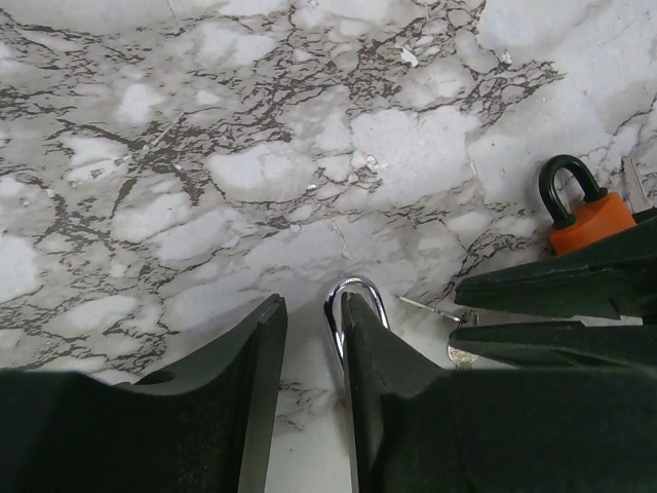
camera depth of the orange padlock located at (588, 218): 18.8 cm
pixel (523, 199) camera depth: 19.5 cm
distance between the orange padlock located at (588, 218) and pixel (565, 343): 8.7 cm
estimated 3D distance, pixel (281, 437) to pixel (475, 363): 9.2 cm
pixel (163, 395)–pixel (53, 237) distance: 11.3 cm
